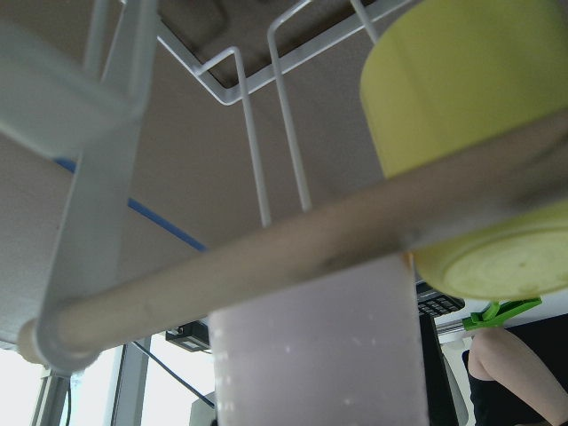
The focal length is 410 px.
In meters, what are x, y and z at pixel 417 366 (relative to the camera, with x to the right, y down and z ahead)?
(0.034, 0.039, 0.104)

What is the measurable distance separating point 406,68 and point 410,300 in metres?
0.072

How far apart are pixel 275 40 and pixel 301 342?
183 millimetres

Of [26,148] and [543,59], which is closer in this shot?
[543,59]

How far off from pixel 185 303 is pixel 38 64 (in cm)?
5.1

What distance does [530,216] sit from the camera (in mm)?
96

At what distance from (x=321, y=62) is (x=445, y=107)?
138mm

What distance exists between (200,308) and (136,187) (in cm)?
25.6

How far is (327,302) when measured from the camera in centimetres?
9.2

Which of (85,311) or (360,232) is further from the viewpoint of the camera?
(85,311)

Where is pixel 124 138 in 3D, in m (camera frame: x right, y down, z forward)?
(-0.059, -0.027, 0.152)

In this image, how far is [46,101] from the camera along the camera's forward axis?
0.200 feet

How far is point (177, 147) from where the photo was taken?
11.32 inches

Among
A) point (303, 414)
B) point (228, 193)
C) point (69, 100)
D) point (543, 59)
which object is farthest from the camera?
point (228, 193)

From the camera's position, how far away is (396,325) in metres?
0.099

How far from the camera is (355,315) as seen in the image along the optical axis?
0.093 metres

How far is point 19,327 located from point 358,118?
504 millimetres

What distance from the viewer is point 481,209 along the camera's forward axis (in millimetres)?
63

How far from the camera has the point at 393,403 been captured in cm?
9.5

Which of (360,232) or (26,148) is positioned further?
(26,148)

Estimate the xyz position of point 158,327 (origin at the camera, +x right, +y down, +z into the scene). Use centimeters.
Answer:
(-2.9, 2.6, 9.2)

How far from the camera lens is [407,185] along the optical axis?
6.7 centimetres

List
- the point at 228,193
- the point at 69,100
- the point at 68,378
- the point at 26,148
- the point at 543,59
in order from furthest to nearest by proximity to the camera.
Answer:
the point at 68,378
the point at 228,193
the point at 26,148
the point at 543,59
the point at 69,100
